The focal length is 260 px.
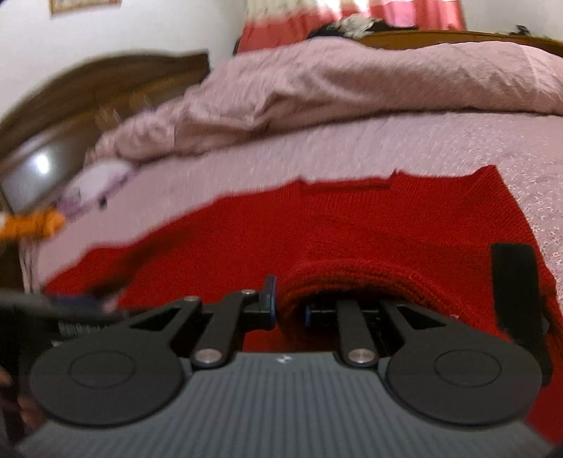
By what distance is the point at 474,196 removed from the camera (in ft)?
0.73

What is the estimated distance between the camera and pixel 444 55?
482 millimetres

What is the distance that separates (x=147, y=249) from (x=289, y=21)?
8.802 ft

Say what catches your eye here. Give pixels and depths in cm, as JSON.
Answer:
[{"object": "dark wooden headboard", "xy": [106, 88], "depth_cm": 112.8}]

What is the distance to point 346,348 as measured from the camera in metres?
0.06

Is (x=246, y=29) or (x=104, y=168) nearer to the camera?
(x=104, y=168)

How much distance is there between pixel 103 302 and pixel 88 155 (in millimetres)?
995

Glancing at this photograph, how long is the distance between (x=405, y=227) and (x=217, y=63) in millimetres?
2488

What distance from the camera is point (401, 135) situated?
468 mm

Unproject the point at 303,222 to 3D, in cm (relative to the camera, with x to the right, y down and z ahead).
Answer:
(2.1, 0.7, 30.1)

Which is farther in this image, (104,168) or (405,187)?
(104,168)

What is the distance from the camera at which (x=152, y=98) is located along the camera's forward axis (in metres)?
1.41

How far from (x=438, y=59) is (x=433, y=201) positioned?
0.48 metres

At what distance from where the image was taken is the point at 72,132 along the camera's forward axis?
3.072 feet

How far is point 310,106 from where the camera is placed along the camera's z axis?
0.61m

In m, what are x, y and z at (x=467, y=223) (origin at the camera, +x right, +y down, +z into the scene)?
(0.176, 0.007, 0.208)

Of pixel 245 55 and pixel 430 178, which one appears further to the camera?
pixel 245 55

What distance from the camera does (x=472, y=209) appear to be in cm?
21.7
